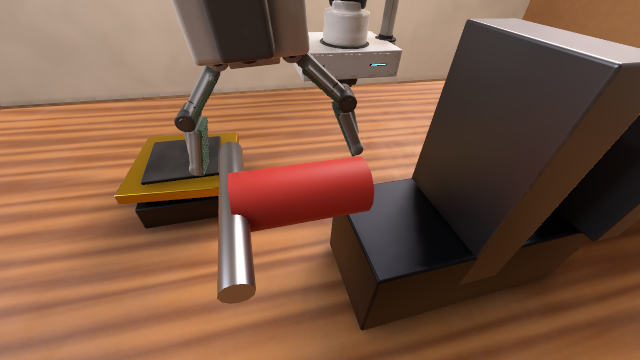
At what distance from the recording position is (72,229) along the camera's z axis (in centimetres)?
28.6

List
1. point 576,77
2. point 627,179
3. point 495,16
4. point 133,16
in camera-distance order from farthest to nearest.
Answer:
1. point 495,16
2. point 133,16
3. point 627,179
4. point 576,77

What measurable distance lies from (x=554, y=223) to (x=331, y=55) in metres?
0.874

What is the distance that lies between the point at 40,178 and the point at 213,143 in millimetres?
237

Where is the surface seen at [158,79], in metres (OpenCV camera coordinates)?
(-1.319, -0.821, 2.172)

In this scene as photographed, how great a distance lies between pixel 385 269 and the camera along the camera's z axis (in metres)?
0.176

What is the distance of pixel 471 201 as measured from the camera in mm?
183

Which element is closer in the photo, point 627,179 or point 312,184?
point 312,184

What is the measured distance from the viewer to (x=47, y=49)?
1.870 meters

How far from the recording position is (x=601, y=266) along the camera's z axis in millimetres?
279

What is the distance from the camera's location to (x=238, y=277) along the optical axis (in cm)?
11.1

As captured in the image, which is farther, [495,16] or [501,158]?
[495,16]

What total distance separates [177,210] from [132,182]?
0.166 feet

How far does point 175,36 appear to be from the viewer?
6.622ft

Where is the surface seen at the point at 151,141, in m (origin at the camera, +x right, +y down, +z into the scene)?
(-0.207, -0.047, 0.327)

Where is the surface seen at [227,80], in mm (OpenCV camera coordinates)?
(-806, -867, 2318)

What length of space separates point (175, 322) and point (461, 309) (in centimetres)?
24.7

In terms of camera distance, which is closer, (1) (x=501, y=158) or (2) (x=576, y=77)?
(2) (x=576, y=77)

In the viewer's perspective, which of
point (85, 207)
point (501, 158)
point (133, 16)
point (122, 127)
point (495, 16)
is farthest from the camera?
point (495, 16)

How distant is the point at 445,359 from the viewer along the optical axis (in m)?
0.208

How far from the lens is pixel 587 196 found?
0.199 metres

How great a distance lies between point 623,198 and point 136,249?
40.6 cm

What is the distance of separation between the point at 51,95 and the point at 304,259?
2.813m
